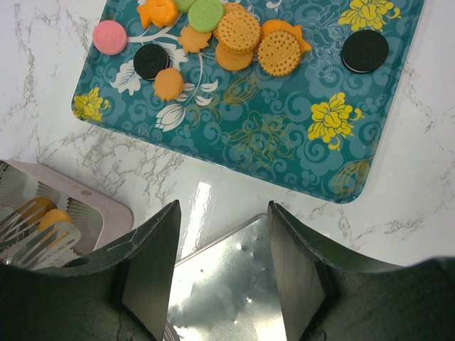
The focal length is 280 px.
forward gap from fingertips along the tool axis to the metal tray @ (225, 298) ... 1.4 centimetres
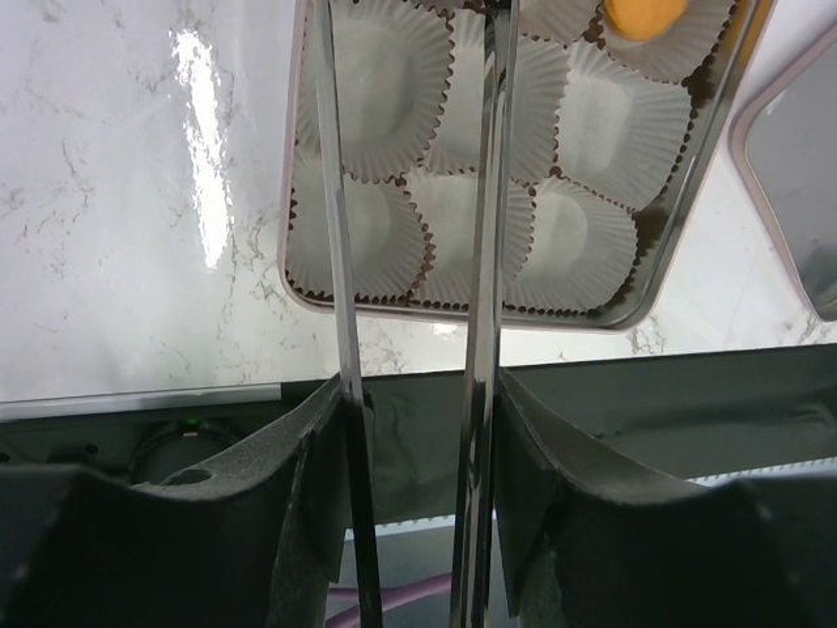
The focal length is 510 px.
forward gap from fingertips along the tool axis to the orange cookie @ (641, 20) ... 16.3 centimetres
